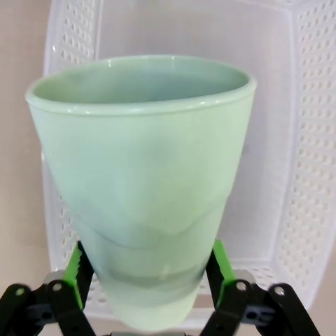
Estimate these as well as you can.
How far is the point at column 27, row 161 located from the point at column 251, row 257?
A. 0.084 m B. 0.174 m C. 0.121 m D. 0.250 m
D

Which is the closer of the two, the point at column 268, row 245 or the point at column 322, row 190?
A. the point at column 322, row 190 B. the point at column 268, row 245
A

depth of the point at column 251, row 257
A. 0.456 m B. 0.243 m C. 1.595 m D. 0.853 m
B

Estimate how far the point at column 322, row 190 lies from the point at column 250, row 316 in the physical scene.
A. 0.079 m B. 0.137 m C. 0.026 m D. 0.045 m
B

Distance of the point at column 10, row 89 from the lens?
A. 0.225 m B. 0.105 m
A

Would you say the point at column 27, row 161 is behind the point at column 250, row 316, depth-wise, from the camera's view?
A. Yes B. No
A

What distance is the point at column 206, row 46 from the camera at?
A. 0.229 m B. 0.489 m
A

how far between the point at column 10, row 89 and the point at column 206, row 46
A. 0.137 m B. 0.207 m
B

